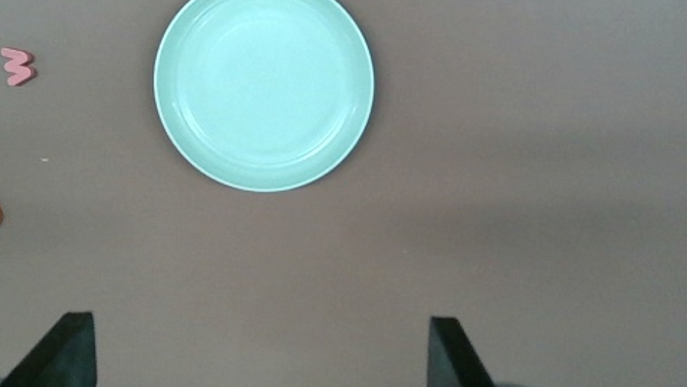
wrist cam up-down from the gripper axis to the blue plate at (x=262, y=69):
66 mm up
approach-axis distance from the fingertips to the blue plate:
375 mm
end effector lateral offset to the blue plate:
24 mm left
